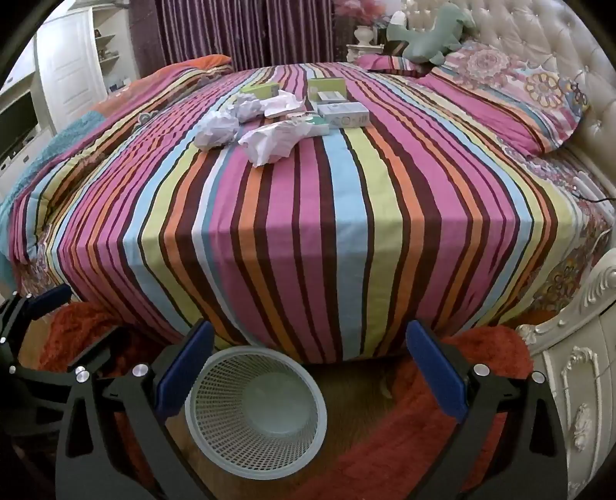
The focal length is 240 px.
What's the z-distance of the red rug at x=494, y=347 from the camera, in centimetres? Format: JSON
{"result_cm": 16.0}
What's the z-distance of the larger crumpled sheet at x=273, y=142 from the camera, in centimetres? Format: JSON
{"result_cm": 23.8}
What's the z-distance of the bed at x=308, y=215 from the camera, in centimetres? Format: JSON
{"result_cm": 22.7}
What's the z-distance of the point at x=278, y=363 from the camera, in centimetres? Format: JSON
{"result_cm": 40.4}
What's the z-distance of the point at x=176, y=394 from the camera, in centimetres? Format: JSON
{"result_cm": 6.4}
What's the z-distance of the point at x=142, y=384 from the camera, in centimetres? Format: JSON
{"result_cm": 5.5}
